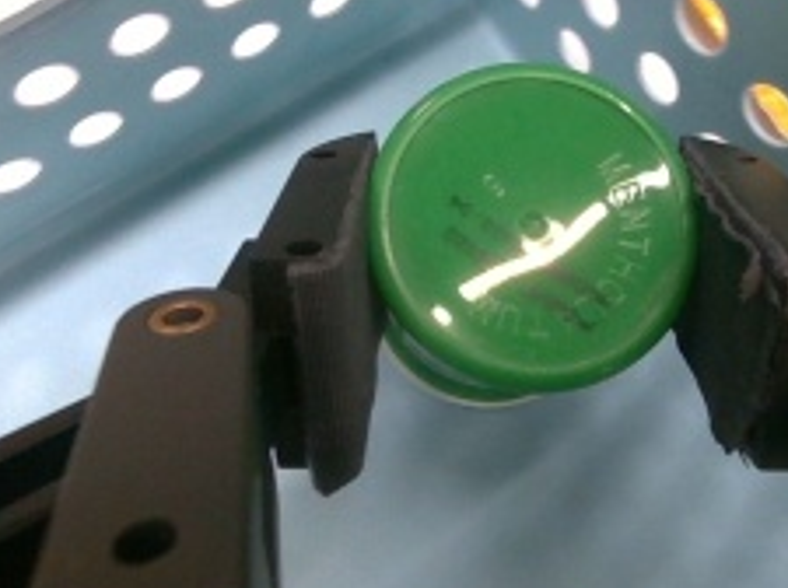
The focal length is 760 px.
Q1. For the green tin seen at (534, 232) to end up horizontally centred in the image, which way sideways does it need to move?
A. right
B. left
A1. B.

Q2. Does the green tin seen at (534, 232) measure wider than 1.9 inches?
A. Yes
B. No
A2. B.

